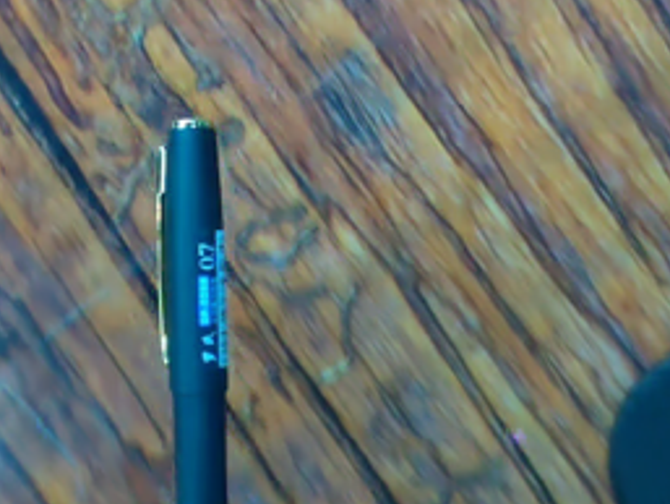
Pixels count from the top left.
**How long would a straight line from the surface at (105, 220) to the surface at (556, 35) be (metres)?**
0.152 metres.

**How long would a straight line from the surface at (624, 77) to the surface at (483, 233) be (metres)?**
0.063 metres.

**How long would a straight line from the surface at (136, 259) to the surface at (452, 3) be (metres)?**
0.128 metres.

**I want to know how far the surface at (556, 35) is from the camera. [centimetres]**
36.1 centimetres.

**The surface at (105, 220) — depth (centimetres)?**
37.9 centimetres.

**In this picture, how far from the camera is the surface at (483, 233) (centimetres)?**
37.4 centimetres.

